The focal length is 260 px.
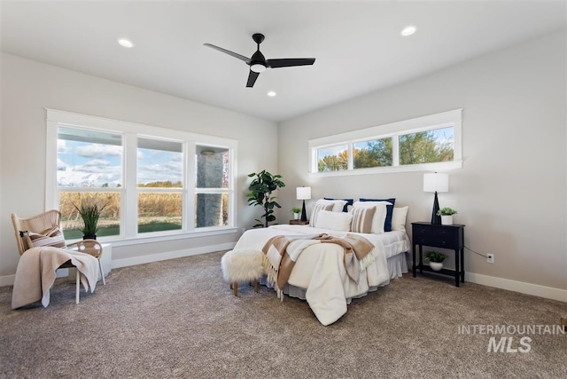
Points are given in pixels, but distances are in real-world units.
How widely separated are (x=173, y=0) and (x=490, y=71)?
3865 millimetres

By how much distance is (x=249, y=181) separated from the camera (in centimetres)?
600

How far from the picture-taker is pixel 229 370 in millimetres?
1714

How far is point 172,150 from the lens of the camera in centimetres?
498

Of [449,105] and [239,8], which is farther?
[449,105]

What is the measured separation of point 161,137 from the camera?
4.74 metres

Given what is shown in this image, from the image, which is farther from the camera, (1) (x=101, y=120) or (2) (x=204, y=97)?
(2) (x=204, y=97)

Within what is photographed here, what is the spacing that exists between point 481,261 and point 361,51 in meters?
3.16

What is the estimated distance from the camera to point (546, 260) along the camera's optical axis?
2973 millimetres

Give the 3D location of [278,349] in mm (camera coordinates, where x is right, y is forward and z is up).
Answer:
(-37, 1949, -1203)

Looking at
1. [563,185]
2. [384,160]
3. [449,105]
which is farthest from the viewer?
[384,160]

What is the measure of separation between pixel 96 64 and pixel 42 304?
3105 mm

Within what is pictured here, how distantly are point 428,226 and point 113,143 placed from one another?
16.6ft

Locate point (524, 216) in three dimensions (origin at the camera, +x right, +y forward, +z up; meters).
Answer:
(2.90, 3.10, -0.32)

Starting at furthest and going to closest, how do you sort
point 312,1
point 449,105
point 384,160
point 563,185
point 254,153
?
point 254,153 → point 384,160 → point 449,105 → point 563,185 → point 312,1

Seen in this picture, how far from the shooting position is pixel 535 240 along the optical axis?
3039mm

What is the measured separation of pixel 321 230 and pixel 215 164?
2.87 m

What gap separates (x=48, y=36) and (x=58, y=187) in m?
1.99

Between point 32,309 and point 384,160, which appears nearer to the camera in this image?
point 32,309

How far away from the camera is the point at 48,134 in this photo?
12.0 feet

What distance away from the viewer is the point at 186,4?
8.18 feet

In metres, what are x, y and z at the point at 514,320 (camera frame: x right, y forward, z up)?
(2.13, 2.38, -1.21)

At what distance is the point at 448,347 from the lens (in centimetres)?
196
